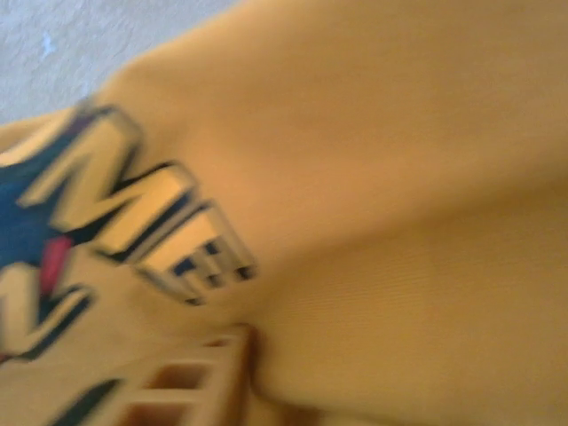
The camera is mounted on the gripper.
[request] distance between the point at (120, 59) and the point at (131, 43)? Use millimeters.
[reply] 9 mm.
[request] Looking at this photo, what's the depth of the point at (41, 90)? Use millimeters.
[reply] 146 mm.
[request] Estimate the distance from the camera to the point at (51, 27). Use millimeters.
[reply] 149 mm.
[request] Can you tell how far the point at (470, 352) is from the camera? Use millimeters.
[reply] 72 mm.
